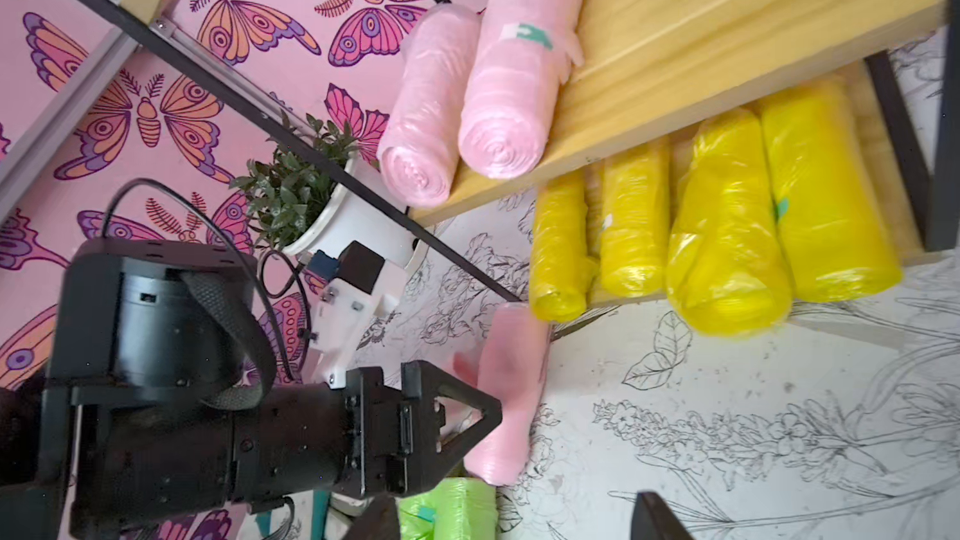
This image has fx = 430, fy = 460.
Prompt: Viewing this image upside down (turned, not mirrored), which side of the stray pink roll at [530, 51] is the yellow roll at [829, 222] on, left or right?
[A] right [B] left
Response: B

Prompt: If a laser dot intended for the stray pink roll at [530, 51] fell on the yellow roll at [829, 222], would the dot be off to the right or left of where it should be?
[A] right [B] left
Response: A

